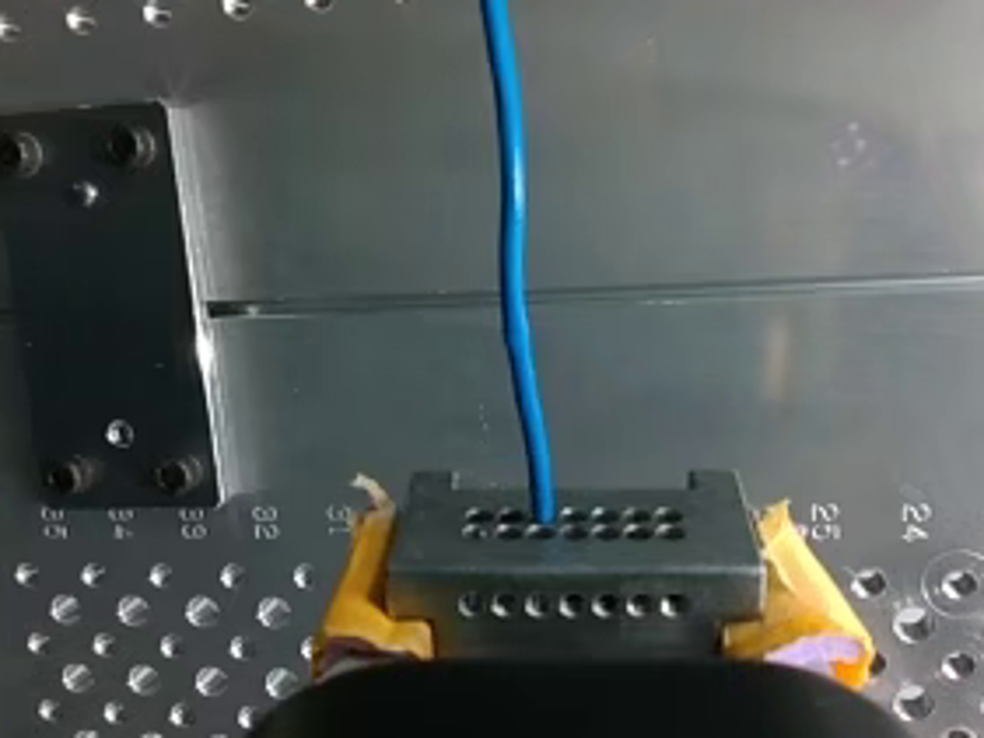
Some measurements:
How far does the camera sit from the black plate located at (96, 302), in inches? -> That's 10.3 in.
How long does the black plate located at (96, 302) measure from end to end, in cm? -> Around 9.9 cm, longest side.
